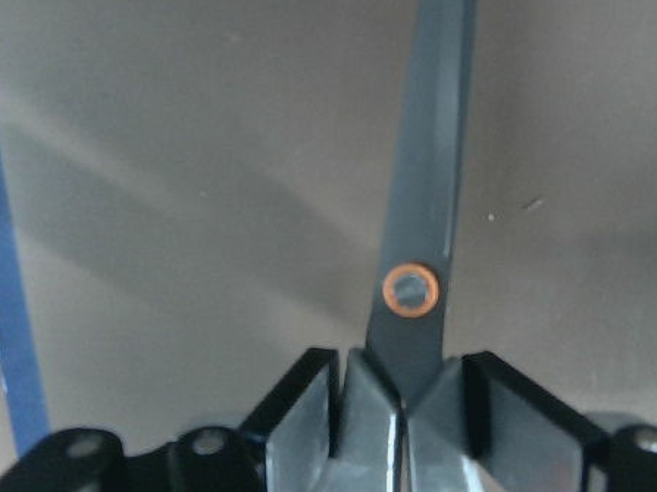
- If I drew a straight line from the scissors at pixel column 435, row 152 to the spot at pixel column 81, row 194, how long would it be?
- about 3.2 inches
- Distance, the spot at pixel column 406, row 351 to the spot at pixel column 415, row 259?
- about 0.7 inches
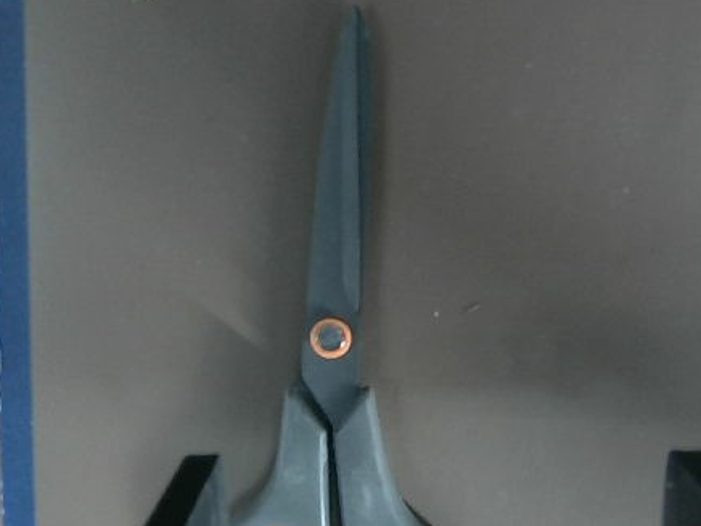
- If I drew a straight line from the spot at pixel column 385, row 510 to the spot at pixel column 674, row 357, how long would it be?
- about 3.4 inches
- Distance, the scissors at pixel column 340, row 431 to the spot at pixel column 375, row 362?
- about 0.8 inches
